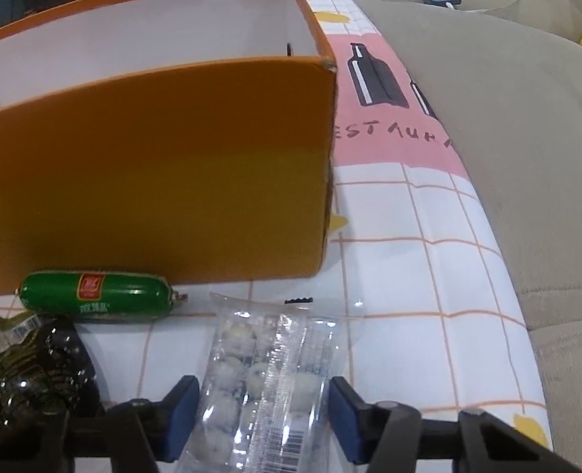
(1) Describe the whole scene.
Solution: An open orange-brown box with a pale inside sits on a white cloth with grid lines, yellow patches and a pink printed section. In front of it are a green tube-shaped package, a dark shiny package and a clear packet with pale round contents between two black gripper fingers. A beige padded surface is visible on the right.
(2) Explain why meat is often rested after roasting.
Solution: Resting lets the juices settle back through the meat, so less runs out when it is carved.
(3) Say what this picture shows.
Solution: A gripper's dark fingers are reaching around a clear plastic packet on a checked cloth, with an orange-brown box, a green sausage-shaped package and a dark shiny package nearby.
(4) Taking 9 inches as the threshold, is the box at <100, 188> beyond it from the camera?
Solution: no
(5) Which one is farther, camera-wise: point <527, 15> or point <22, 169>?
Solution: I'd go with point <527, 15>.
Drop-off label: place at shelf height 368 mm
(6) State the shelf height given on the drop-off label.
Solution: The shelf height is 368 mm.
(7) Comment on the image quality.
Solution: The picture is a little soft and grainy, but the main objects are easy to make out.
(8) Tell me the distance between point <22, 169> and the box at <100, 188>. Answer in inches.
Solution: Around 1.4 inches, point to point.
